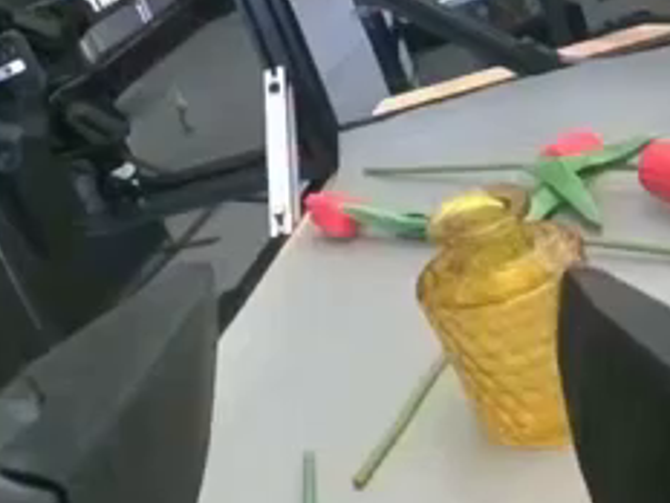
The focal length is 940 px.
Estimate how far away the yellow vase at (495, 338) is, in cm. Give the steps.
Physical size ≈ 10.3 cm
Edges: (488, 432), (506, 193)
Apparent size = √((506 − 488)² + (432 − 193)²) = 240 px
Distance = focal length × physical size / apparent size = 940 × 10.3 / 240 = 40.3 cm
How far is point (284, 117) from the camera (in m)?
0.792
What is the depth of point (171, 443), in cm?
8.1
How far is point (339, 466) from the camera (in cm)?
42.4
